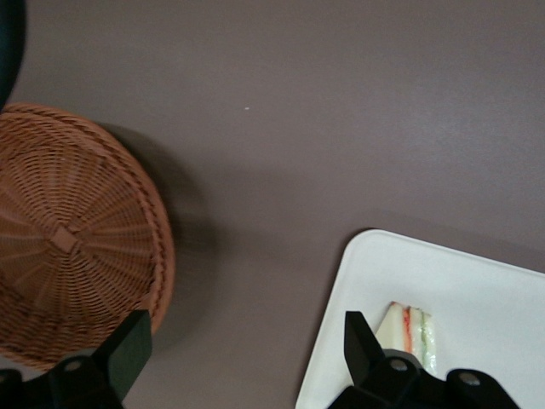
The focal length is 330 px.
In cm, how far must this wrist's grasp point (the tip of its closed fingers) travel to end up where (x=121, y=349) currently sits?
6.2

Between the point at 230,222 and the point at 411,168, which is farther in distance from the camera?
the point at 230,222

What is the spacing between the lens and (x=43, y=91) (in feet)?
1.199

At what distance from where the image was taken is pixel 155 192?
314mm

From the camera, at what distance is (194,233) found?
0.377 metres

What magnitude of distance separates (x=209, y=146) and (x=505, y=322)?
0.370 m

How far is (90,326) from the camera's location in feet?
1.298

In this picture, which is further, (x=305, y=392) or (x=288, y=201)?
(x=305, y=392)

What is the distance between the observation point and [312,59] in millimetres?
328

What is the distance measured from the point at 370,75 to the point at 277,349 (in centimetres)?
32.1

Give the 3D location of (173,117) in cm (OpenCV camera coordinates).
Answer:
(-10.9, -9.9, 35.4)

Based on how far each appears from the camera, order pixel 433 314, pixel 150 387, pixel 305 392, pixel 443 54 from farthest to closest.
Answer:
pixel 150 387 → pixel 305 392 → pixel 433 314 → pixel 443 54

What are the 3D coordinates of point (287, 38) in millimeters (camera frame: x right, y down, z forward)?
(13, -169, 327)

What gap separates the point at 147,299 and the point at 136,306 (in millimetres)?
27

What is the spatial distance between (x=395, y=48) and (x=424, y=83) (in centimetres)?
4.5

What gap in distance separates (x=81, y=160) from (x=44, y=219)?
3.40 inches

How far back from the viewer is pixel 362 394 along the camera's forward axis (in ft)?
0.276

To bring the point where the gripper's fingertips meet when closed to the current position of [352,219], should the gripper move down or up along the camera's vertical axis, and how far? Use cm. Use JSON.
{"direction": "up", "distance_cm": 4.1}

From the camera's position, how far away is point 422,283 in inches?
13.95

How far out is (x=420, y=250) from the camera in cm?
34.8

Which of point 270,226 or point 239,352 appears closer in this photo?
point 270,226

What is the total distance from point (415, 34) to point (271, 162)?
0.185m

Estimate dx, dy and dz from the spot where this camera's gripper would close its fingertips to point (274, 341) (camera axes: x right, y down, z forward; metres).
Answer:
(0.012, 0.105, 0.228)

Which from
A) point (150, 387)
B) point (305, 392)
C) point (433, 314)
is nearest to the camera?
point (433, 314)

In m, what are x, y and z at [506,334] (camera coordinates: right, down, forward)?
(0.250, 0.136, 0.355)

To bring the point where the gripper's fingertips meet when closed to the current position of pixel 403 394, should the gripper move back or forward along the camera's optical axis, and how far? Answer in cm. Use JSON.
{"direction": "back", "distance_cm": 7.3}

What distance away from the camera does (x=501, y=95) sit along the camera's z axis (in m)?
0.315
